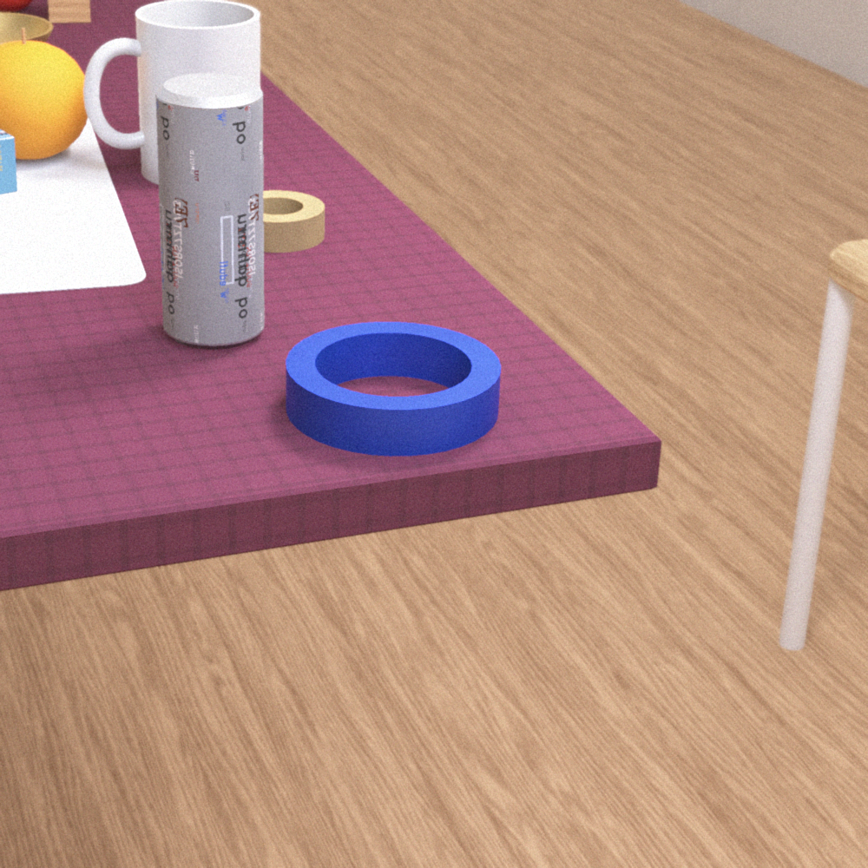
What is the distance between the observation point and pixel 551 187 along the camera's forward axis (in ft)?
11.176

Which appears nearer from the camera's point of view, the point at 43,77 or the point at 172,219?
the point at 172,219

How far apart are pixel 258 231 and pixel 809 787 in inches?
41.89

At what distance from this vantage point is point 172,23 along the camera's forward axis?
1.201m

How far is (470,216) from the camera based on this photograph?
324.8 centimetres

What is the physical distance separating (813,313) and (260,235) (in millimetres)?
2071

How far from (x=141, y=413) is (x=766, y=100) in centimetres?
331.3

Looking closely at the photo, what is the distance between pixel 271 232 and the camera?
1.077 m

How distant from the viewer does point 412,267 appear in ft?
3.505

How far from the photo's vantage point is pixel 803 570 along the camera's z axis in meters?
1.963

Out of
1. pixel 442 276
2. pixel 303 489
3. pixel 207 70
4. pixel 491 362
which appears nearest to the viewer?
pixel 303 489

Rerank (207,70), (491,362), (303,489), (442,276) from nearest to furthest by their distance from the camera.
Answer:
1. (303,489)
2. (491,362)
3. (442,276)
4. (207,70)

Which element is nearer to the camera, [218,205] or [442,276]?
[218,205]

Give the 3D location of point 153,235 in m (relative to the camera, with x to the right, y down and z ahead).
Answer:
(-0.169, -0.119, 1.101)

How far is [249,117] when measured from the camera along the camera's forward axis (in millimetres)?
904

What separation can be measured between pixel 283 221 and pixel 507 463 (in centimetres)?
29.0

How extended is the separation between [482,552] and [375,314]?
1.196 metres

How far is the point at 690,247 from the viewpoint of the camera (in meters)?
3.143

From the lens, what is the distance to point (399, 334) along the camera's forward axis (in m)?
0.920

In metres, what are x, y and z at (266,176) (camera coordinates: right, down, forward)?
(-0.110, -0.170, 1.209)

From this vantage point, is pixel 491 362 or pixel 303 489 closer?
pixel 303 489

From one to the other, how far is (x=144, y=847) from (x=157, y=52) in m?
0.814

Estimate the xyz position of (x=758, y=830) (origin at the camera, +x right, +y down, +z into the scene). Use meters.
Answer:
(0.305, 0.373, 1.724)
